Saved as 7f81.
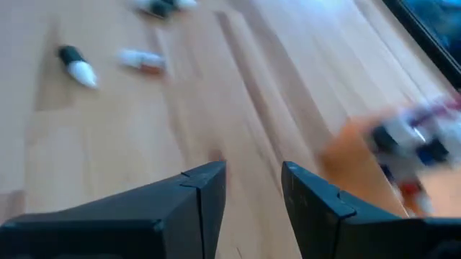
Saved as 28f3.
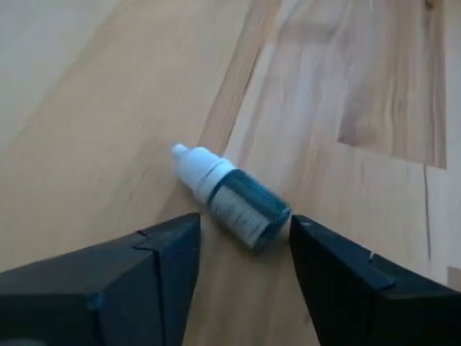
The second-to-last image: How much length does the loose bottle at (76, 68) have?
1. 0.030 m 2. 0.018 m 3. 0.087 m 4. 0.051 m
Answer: 4
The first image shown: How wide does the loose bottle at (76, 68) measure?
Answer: 0.020 m
